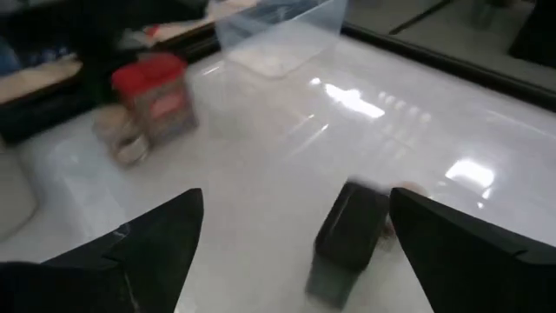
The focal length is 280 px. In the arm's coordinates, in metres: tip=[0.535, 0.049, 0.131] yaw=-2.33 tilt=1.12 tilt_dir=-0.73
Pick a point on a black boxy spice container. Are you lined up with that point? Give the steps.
Black boxy spice container: at (348, 230)
Spot straight below the gripper: (300, 310)
Offset right in the picture: about 0.030 m
Offset up in the picture: about 0.023 m
Picture right, in the arm's axes = (cos(yaw), sin(yaw)) = (cos(-2.33), sin(-2.33)) = (-0.688, -0.725)
Picture up, in the arm's axes = (-sin(yaw), cos(yaw)) = (0.725, -0.688)
Move = offset right * picture right + offset up * picture up = 0.030 * (-0.688, -0.725) + 0.023 * (0.725, -0.688) = (-0.004, -0.038) m
New position = tip + move = (0.535, 0.049) + (-0.004, -0.038) = (0.531, 0.011) m
Length of the move = sqrt((-0.004)^2 + (-0.038)^2) = 0.038 m
Lined up (within 0.02 m)? 0.038 >= 0.02, so no
